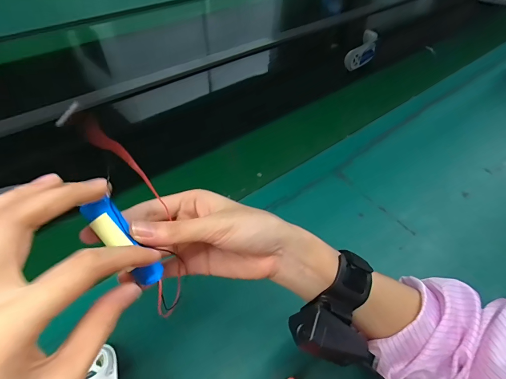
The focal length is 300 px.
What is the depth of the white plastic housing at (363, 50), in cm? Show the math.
Edge pixels: (377, 33), (348, 70)
Physical size ≈ 12.6 cm
Size in pixels = sqrt((377 - 348)^2 + (70 - 33)^2) = 47 px
Depth = focal length * physical size / size in pixels = 300 * 12.6 / 47 = 80.4 cm
